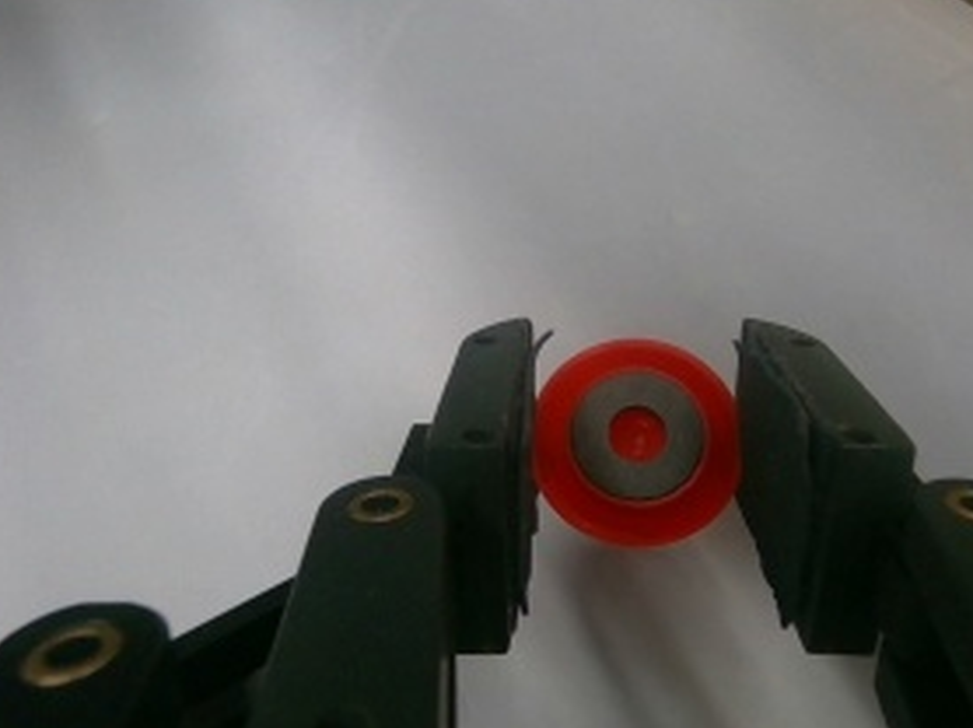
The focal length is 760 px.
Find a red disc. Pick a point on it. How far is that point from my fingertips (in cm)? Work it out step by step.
Where the fingertips would meet: at (636, 411), depth ≈ 11.2 cm
Red disc: at (610, 516), depth ≈ 8.9 cm
Ahead = object depth − fingertip depth = 8.9 − 11.2 = -2.3 cm
Right of the fingertips ≈ -0.5 cm
Down from the fingertips ≈ 1.1 cm
Total distance = √(ahead² + right² + down²) = √((-2.3)² + (-0.5)² + 1.1²) = 2.6 cm
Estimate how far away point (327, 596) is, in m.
0.057
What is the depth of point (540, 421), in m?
0.089
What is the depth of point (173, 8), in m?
0.200
